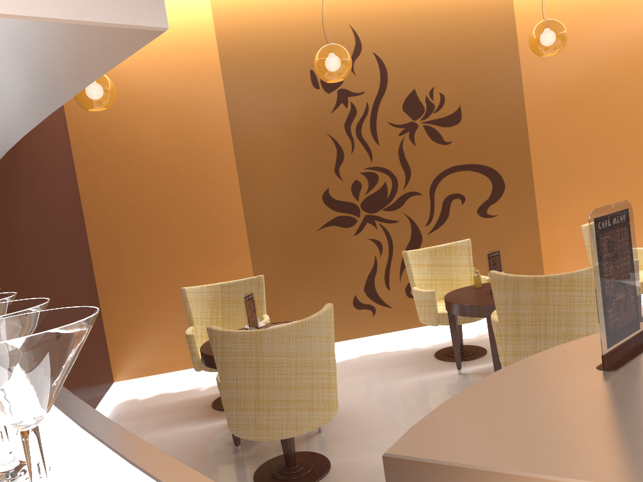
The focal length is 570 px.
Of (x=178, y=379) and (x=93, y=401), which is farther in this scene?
(x=178, y=379)

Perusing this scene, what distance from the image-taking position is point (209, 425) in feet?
14.4

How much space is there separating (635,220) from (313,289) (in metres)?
3.65

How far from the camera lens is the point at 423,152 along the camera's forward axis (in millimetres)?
5895

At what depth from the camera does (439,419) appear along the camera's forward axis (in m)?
1.31

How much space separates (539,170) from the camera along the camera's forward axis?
20.0 ft

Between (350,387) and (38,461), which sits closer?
(38,461)

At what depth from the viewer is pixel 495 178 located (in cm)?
602

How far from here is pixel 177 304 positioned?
565cm

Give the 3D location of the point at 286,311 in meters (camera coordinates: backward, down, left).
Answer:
(-5.81, 0.72, 0.36)

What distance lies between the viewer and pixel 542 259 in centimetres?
615

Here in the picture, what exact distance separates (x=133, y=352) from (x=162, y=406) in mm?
864

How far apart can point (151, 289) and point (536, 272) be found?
4.05 metres

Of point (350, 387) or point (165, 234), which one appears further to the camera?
point (165, 234)

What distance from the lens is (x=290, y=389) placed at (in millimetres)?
3078

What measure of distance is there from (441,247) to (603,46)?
9.55 ft

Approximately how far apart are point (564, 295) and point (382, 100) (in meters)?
3.14

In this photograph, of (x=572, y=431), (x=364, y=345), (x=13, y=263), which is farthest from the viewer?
(x=364, y=345)

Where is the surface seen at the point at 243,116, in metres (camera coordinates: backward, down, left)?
(-5.62, -1.24, 0.77)

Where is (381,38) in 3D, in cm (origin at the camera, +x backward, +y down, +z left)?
(-576, -205, -60)

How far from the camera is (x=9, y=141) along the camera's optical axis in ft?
2.78

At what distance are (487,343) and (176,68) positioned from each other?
4.01 meters

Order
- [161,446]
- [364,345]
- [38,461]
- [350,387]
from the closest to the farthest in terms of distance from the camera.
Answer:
1. [38,461]
2. [161,446]
3. [350,387]
4. [364,345]
